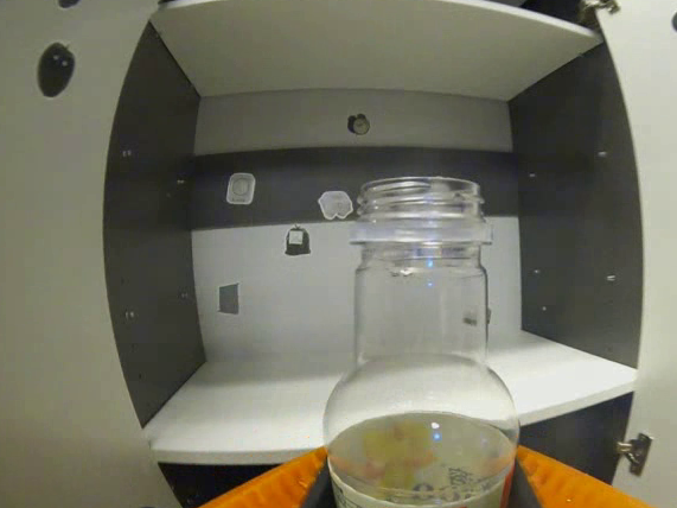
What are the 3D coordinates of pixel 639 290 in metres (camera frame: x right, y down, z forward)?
(0.290, 0.035, 0.282)

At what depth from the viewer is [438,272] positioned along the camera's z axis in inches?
3.80

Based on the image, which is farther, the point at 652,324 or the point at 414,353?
the point at 652,324

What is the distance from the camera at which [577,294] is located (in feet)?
1.292

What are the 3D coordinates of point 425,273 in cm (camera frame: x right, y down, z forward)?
(2.3, 0.6, 9.7)

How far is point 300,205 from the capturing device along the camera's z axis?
1.694 feet

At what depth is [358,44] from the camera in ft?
1.274

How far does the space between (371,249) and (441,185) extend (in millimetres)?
28

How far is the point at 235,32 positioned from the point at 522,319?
60.4 centimetres

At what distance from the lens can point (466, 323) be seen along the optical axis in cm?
9.8

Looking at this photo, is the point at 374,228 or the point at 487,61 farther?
the point at 487,61

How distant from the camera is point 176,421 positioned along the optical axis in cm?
29.1

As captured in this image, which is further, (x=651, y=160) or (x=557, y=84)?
(x=557, y=84)

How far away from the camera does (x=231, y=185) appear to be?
50.9 centimetres

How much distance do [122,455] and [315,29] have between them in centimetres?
46.8

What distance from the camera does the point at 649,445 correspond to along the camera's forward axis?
227 mm

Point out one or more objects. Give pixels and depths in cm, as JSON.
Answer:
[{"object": "cabinet", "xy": [364, 39], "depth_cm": 37.6}, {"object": "bottle", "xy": [421, 407], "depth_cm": 9.4}]

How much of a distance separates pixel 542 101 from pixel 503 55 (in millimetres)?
105
